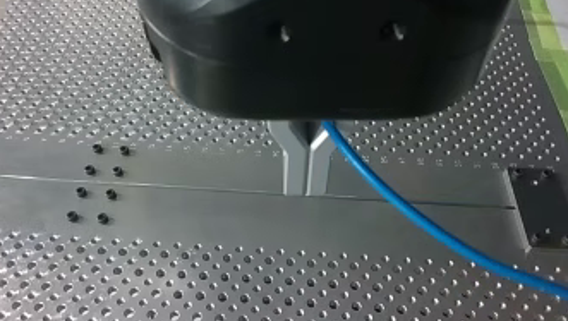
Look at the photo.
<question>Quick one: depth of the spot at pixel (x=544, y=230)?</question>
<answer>52.8 cm</answer>
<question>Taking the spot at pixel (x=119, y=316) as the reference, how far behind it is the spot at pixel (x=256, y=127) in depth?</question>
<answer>15.6 cm</answer>
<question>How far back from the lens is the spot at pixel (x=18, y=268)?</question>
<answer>47.9 cm</answer>
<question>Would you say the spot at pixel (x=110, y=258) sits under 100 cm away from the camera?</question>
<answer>yes</answer>
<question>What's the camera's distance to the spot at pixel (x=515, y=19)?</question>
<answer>76.7 cm</answer>
